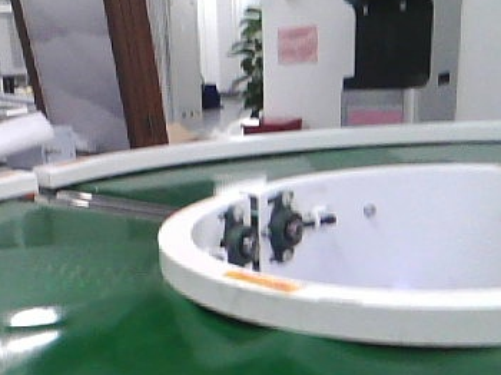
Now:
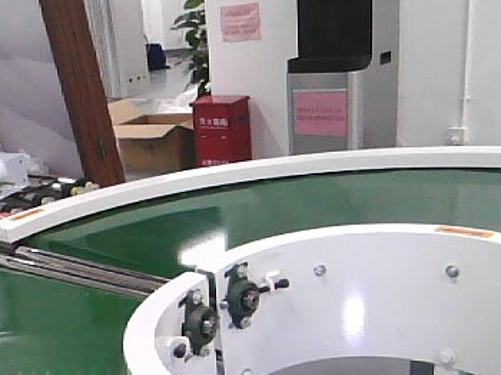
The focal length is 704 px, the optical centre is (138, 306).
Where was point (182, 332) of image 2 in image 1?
[220, 245]
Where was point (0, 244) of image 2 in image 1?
[42, 188]
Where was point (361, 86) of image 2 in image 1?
[418, 108]
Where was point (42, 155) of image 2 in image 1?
[91, 133]
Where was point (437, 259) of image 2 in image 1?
[495, 198]
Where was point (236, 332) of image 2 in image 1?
[277, 266]
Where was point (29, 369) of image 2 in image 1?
[59, 265]
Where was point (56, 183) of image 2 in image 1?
hidden
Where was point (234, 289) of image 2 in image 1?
[277, 219]
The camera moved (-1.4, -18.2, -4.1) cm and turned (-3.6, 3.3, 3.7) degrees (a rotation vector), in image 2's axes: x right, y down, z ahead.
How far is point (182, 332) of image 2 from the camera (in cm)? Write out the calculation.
In image 1: (220, 245)
Lens distortion: small
With the camera's turn undone = (220, 245) rotated by (3.6, -3.3, -3.7) degrees = (174, 197)
Parallax in y = 197 - 332 = -135 px
Pixels from centre = 197 - 306 = -109 px
Depth = (focal length · move down - pixels from centre · move ahead) / parallax = (704 · (-18.2) - (-109) · (-4.1)) / (-135) = (-12812.8 - 446.9) / (-135) = -13259.7 / (-135) = 98.2 cm
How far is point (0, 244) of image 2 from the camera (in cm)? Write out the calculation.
In image 1: (42, 188)
Lens distortion: small
With the camera's turn undone = (42, 188) rotated by (3.6, -3.3, -3.7) degrees = (-10, 149)
Parallax in y = 149 - 244 = -95 px
Pixels from centre = 149 - 306 = -157 px
Depth = (focal length · move down - pixels from centre · move ahead) / parallax = (704 · (-18.2) - (-157) · (-4.1)) / (-95) = (-12812.8 - 643.7) / (-95) = -13456.5 / (-95) = 141.6 cm
